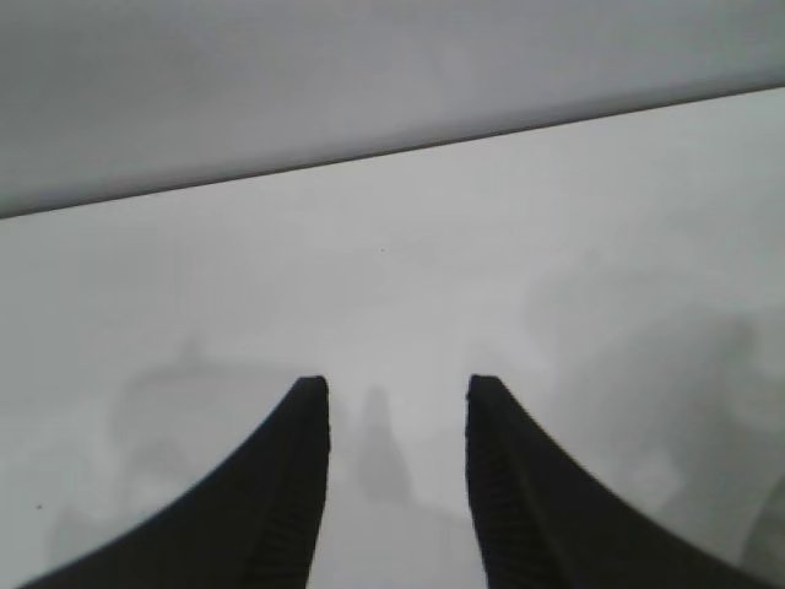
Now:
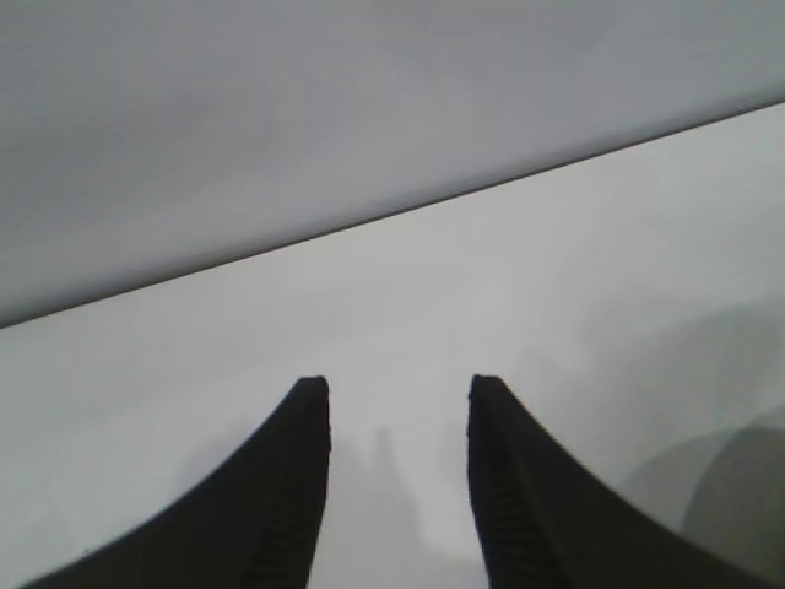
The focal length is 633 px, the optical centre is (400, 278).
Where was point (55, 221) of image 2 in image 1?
[29, 92]
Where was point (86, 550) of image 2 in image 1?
[39, 496]
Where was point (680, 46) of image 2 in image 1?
out of view
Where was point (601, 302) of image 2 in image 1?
[666, 270]
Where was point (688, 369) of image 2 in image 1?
[757, 358]
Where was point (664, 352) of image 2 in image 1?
[732, 335]
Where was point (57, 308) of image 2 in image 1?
[24, 205]
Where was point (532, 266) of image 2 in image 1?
[591, 220]
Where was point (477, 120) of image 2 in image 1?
[557, 35]
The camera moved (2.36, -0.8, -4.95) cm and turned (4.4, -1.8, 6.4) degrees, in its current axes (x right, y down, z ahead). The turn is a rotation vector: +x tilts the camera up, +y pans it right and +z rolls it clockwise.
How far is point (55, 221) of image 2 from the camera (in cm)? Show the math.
Same point in image 1: (29, 92)
Lens distortion: small
Corrected for the turn = (29, 92) rotated by (-4.4, 1.8, -6.4) degrees = (46, 186)
Shift in y = 186 - 221 = -35 px
Pixels from centre = 186 - 278 = -92 px
Depth = (focal length × move down - pixels from centre × move ahead) / shift = (633 × (-0.8) - (-92) × (-4.95)) / (-35) = (-506.4 - 455.4) / (-35) = -961.8 / (-35) = 27.5 cm
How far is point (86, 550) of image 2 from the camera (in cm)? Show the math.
Same point in image 1: (39, 496)
Lens distortion: small
Corrected for the turn = (39, 496) rotated by (-4.4, 1.8, -6.4) degrees = (83, 587)
Shift in y = 587 - 550 = 37 px
Pixels from centre = 587 - 278 = 309 px
Depth = (focal length × move down - pixels from centre × move ahead) / shift = (633 × (-0.8) - 309 × (-4.95)) / 37 = (-506.4 - (-1529.55)) / 37 = 1023.15 / 37 = 27.7 cm
